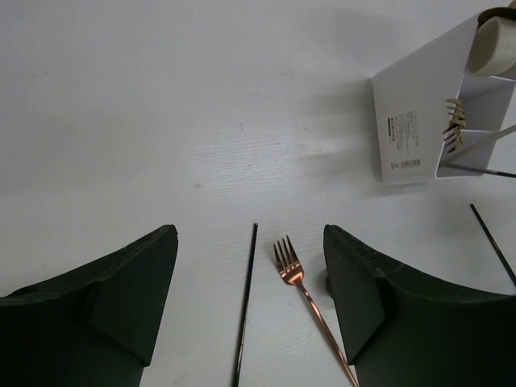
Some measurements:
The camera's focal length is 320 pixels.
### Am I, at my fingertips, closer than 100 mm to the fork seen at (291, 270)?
no

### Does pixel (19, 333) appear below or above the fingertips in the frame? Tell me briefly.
In the frame, pixel (19, 333) is below the fingertips.

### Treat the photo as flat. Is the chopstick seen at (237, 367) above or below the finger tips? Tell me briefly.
In the photo, the chopstick seen at (237, 367) is below the finger tips.

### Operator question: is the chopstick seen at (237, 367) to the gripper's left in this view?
yes

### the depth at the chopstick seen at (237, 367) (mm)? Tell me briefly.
I'd estimate 327 mm.

